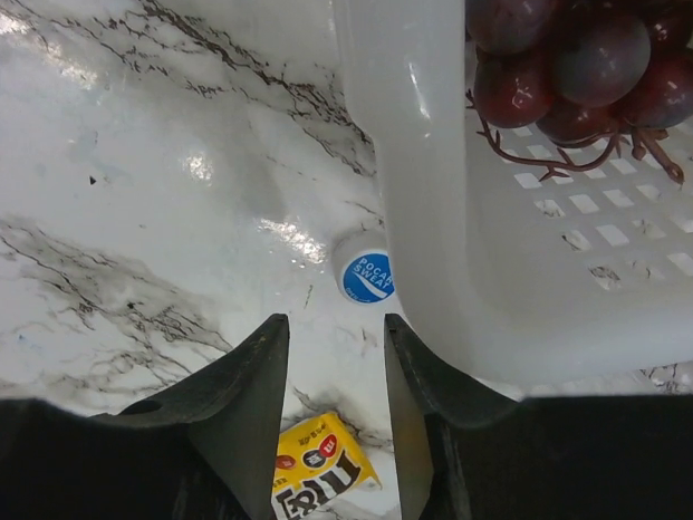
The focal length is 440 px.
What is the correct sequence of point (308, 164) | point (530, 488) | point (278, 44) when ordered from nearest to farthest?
1. point (530, 488)
2. point (278, 44)
3. point (308, 164)

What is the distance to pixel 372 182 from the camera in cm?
17.9

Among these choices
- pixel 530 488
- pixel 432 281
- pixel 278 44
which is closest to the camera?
pixel 530 488

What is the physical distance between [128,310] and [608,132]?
19.2 centimetres

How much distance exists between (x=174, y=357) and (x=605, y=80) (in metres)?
0.20

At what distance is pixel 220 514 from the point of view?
74mm

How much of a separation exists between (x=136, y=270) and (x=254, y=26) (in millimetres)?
107

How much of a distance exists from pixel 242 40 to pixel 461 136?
0.358ft

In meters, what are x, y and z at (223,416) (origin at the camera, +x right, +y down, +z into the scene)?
(-0.021, 0.027, 0.074)

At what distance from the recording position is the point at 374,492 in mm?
290

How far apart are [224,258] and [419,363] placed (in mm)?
116

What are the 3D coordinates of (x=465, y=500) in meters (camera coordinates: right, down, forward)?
(0.014, 0.029, 0.052)

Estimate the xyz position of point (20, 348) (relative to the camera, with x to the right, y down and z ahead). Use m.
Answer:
(-0.145, 0.040, 0.195)

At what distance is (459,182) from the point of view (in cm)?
7.1

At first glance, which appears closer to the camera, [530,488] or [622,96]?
[530,488]

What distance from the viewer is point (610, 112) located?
0.11 metres

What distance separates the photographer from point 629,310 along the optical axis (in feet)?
0.32

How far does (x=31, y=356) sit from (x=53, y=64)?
130 mm

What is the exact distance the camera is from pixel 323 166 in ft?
0.57

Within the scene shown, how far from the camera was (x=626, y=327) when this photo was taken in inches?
3.72

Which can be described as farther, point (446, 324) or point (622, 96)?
point (622, 96)

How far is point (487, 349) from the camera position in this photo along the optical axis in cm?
8.9

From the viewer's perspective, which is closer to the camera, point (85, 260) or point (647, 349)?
point (647, 349)
